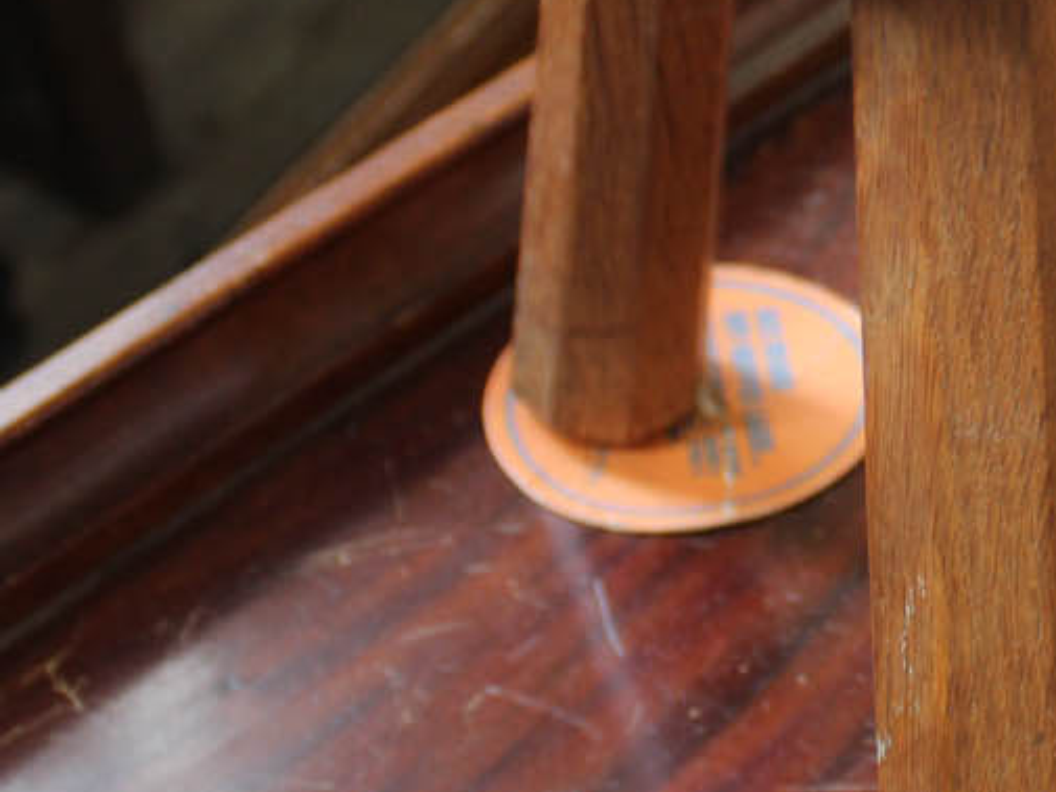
1. Need the orange rimmed beer mat at (732, 423)'s length.
(a) 37 millimetres (b) 56 millimetres (c) 134 millimetres (d) 87 millimetres
(d) 87 millimetres
2. Range to the stool leg at (1000, 734)?
(a) 226 millimetres (b) 768 millimetres (c) 417 millimetres
(b) 768 millimetres
